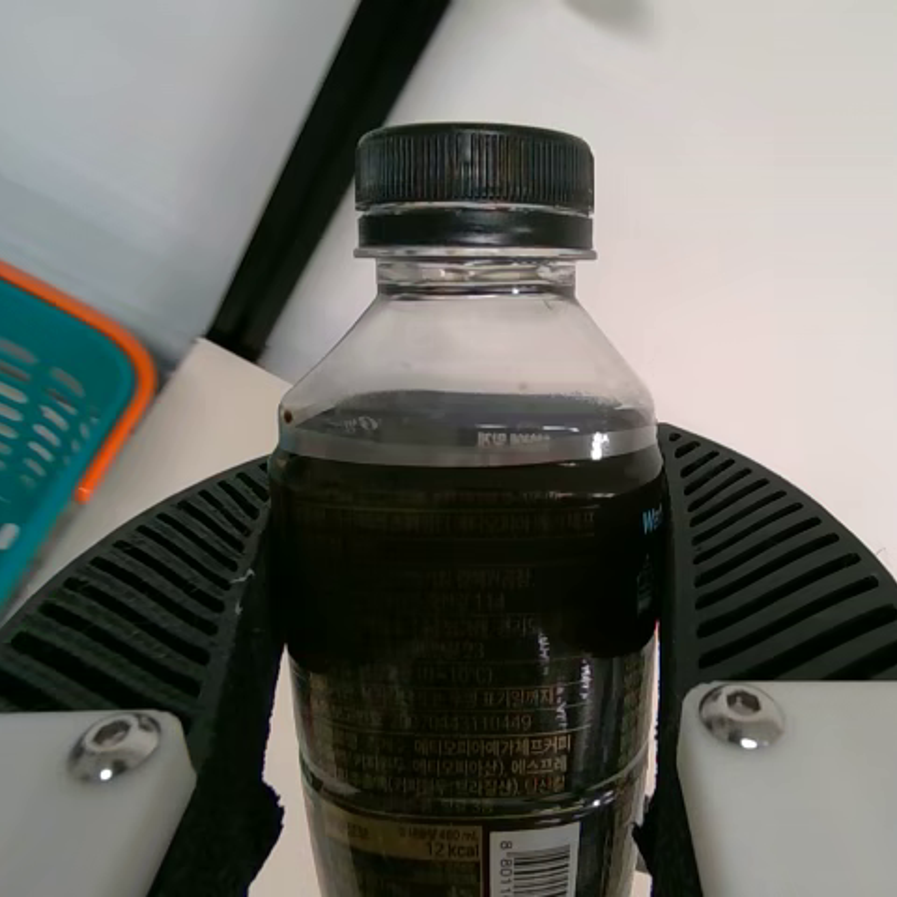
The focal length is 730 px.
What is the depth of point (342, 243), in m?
0.501
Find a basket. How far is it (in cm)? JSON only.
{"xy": [45, 384], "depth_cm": 43.6}
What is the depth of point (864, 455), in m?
0.591
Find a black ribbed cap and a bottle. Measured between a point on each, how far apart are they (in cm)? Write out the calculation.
Black ribbed cap: pixel (412, 167), depth ≈ 10.0 cm
Bottle: pixel (466, 468), depth ≈ 9.3 cm
Difference across the image ≈ 4.2 cm
Depth difference = 10.0 - 9.3 = 0.7 cm
Straight-line distance = √(difference across the image² + depth difference²) = √(4.2² + 0.7²) = 4.3 cm
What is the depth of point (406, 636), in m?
0.095
